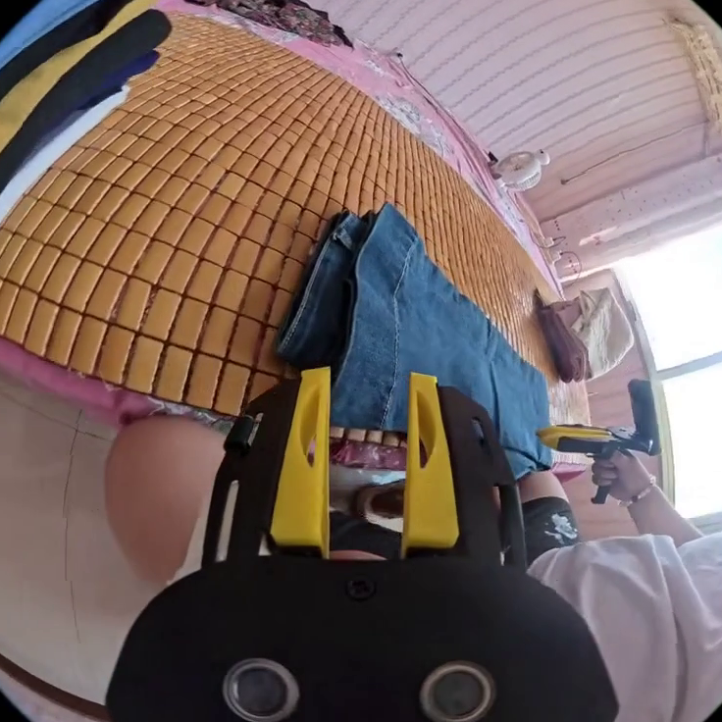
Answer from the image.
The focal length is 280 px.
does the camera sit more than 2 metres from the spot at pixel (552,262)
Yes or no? No
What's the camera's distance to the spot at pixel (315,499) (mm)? 67 millimetres
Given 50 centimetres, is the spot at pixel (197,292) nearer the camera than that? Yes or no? Yes
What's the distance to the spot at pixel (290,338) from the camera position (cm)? 21 centimetres
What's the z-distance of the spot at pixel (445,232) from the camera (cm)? 53 centimetres
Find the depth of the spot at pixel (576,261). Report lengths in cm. 158 centimetres
